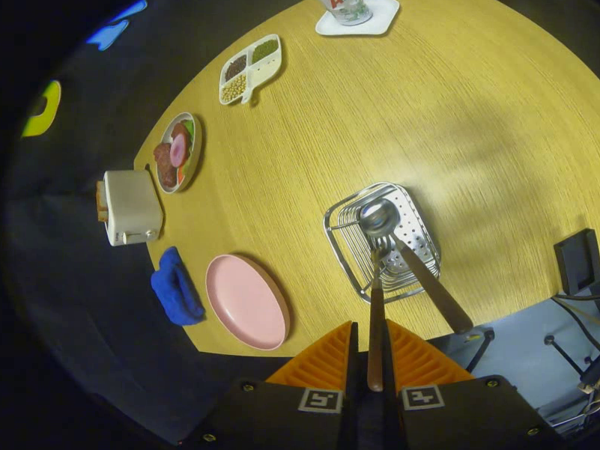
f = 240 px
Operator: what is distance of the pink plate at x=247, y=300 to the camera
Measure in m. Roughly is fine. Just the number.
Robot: 0.43
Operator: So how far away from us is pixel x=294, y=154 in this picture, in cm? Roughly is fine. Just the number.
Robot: 34
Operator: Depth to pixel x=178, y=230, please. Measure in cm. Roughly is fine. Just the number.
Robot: 57
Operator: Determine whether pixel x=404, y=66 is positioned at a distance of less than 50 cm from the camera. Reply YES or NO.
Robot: YES
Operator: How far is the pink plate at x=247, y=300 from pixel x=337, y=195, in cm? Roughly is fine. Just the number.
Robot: 28
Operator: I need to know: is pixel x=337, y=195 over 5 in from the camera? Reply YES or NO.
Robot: YES
